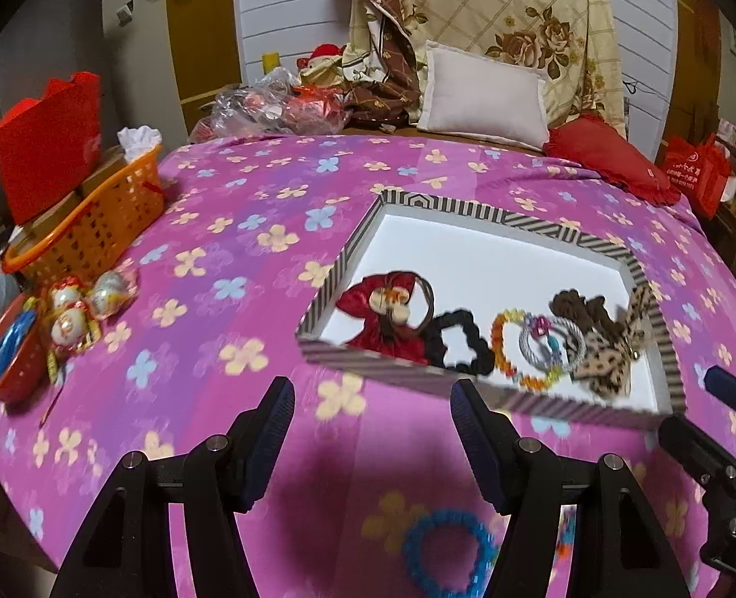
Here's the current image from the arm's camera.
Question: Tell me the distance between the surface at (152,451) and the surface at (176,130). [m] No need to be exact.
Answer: ~1.48 meters

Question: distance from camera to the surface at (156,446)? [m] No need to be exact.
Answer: ~0.18 meters

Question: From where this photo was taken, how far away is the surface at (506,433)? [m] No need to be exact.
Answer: ~0.08 meters

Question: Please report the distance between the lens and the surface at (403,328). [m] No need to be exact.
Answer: ~0.23 meters

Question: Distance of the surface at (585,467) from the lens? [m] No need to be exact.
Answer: ~0.06 meters

